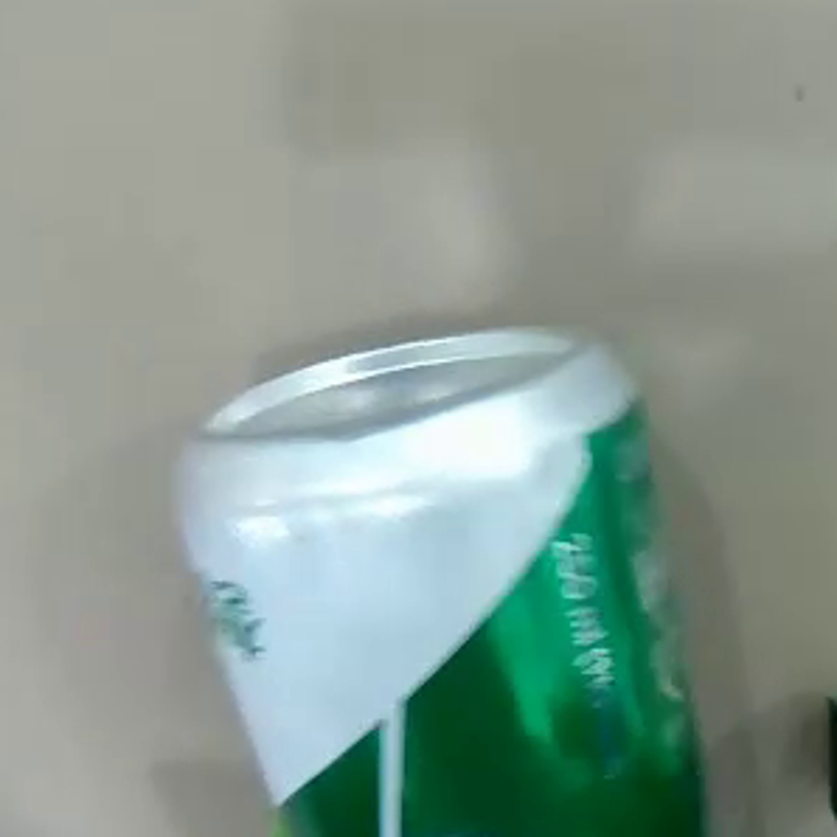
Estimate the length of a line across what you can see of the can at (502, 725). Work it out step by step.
Actual size ≈ 4.2 cm
Edges: (263, 766), (687, 694)
Apparent size = √((687 − 263)² + (766 − 694)²) = 430 px
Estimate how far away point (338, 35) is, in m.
0.110
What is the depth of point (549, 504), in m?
0.086
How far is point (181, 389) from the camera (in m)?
0.120
